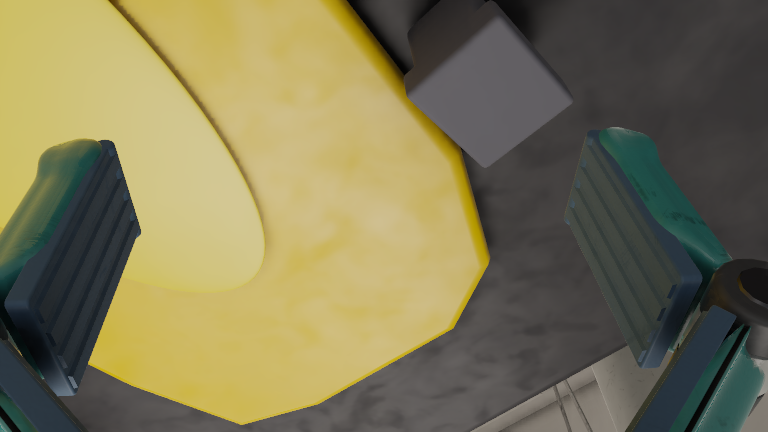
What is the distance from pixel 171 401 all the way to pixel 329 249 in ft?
0.554

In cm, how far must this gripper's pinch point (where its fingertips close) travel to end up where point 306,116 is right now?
11.6

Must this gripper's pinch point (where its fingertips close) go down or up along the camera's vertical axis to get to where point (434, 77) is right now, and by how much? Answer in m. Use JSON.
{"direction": "up", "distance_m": 0.037}

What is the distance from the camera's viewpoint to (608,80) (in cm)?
25.9

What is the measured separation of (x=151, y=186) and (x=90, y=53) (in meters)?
0.058

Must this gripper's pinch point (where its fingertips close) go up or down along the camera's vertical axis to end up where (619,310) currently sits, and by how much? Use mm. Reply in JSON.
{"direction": "down", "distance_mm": 26}

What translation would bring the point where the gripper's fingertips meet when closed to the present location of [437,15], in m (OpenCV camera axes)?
(0.025, -0.064, 0.089)

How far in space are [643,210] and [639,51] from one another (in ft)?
0.544

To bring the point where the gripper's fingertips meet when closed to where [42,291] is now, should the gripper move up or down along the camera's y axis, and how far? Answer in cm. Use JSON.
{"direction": "down", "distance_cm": 2.0}

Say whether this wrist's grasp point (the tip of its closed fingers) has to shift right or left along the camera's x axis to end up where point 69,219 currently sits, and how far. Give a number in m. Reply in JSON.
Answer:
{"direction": "left", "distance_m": 0.047}

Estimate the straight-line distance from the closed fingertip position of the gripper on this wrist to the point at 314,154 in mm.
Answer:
124

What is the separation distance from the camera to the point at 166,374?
0.341 metres

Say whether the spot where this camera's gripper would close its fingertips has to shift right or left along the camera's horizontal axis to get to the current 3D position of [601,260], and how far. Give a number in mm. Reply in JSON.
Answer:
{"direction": "right", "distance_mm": 50}

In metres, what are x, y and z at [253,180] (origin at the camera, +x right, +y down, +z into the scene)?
(-0.055, -0.015, 0.263)

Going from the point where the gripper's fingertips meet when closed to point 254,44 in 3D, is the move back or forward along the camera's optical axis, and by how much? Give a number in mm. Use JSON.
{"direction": "forward", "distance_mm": 88}

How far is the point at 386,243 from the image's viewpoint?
11.43 inches

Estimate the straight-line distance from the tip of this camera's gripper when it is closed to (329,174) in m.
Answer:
0.129

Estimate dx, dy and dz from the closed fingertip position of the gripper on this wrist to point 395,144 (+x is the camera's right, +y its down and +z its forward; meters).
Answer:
(0.011, -0.021, 0.120)

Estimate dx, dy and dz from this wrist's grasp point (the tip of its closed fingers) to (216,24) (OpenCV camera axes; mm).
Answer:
(-53, -59, 83)

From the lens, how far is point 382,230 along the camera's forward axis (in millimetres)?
285
